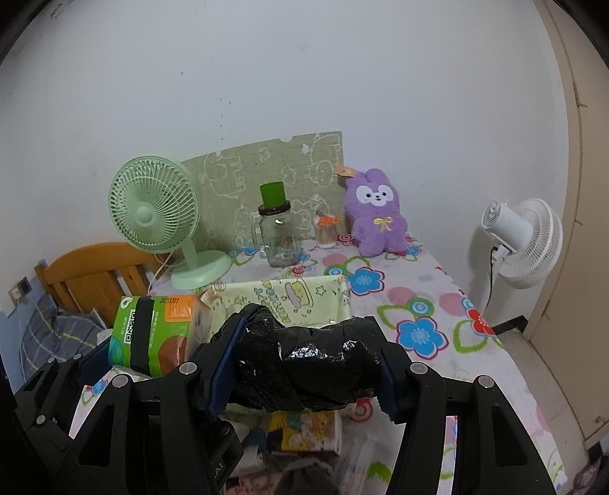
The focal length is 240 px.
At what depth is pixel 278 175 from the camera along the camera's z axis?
601 millimetres

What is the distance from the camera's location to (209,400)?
5.8 centimetres

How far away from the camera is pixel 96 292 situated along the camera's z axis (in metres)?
0.693

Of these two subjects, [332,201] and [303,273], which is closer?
[303,273]

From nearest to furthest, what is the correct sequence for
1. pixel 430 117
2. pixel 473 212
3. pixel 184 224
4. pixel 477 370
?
pixel 477 370 → pixel 184 224 → pixel 430 117 → pixel 473 212

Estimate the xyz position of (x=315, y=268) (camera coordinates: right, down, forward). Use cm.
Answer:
(2.3, 4.5, 52.4)

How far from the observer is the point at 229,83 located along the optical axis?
0.484 m

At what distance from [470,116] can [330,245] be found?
1.926 feet

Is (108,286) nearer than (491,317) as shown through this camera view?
Yes

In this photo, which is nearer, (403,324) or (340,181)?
(403,324)

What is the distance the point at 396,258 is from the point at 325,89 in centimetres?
44.3

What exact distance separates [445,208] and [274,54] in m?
0.648

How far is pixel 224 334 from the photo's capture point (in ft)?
0.293

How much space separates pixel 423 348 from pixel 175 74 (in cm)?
80.8

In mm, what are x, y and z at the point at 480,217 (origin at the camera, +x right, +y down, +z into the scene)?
(593, -111, 652)

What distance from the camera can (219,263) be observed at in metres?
0.576

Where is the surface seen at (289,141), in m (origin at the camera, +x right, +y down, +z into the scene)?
(-0.038, -0.266, 0.564)

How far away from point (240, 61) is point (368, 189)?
46.1 centimetres

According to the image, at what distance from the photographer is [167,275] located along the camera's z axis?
23.27 inches

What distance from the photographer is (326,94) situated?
50.8 cm

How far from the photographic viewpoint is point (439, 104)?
1.661ft

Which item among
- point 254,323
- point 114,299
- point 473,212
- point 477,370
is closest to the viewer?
point 254,323

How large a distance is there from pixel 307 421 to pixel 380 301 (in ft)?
0.813
